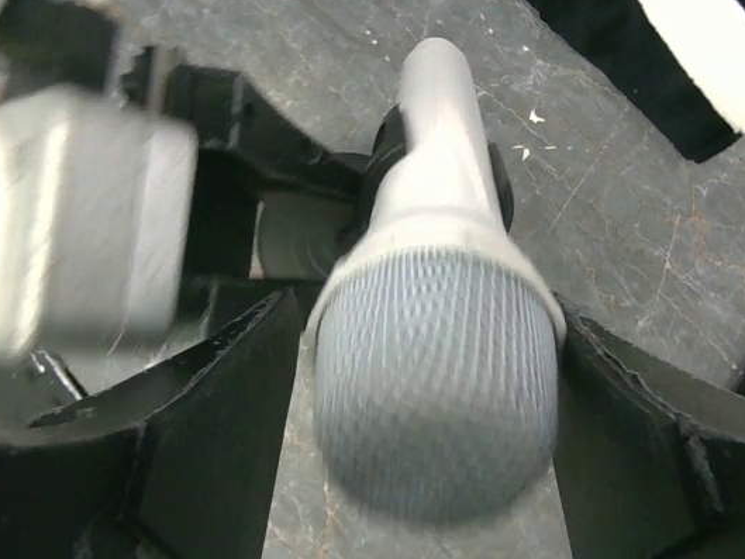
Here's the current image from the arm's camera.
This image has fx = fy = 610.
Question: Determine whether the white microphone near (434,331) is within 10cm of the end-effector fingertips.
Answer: Yes

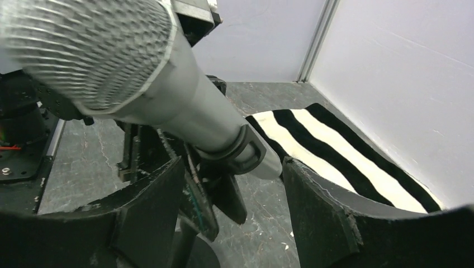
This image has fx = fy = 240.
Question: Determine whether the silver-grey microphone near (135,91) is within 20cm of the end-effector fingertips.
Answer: Yes

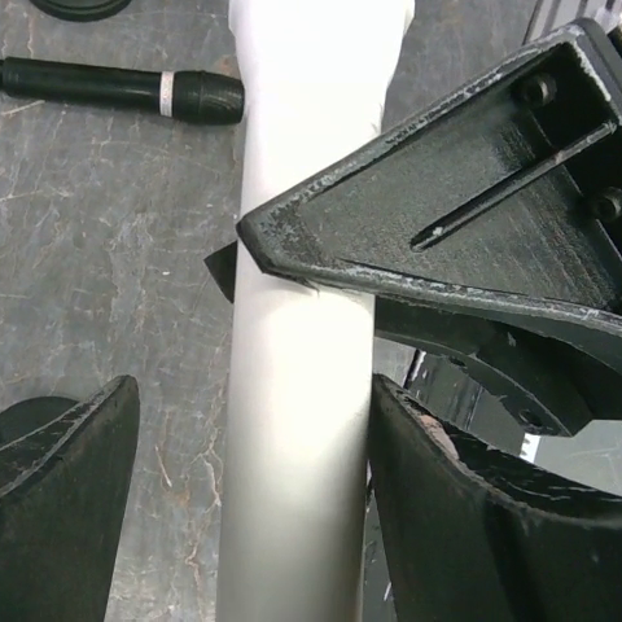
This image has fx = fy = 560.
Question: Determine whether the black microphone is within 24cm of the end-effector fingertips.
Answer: No

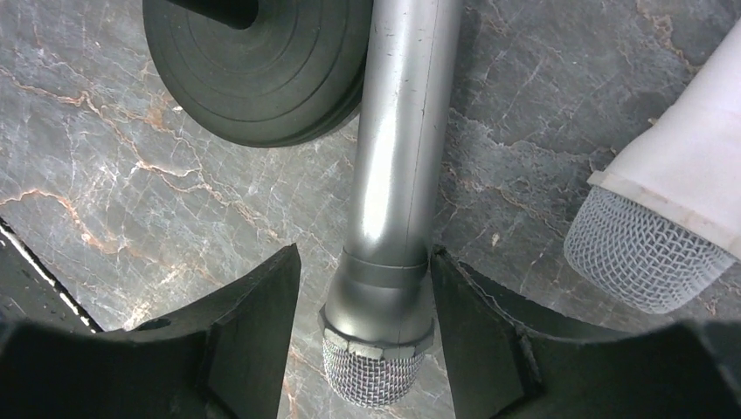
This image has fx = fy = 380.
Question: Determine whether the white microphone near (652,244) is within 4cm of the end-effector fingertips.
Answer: No

